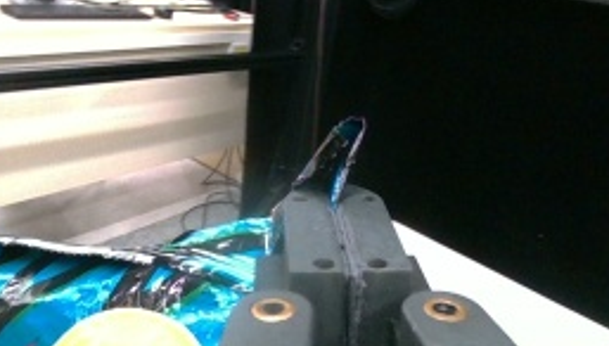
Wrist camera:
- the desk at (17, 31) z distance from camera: 1.30 m
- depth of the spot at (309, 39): 1.55 m
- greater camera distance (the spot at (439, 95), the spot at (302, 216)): the spot at (439, 95)
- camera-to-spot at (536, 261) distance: 1.46 m
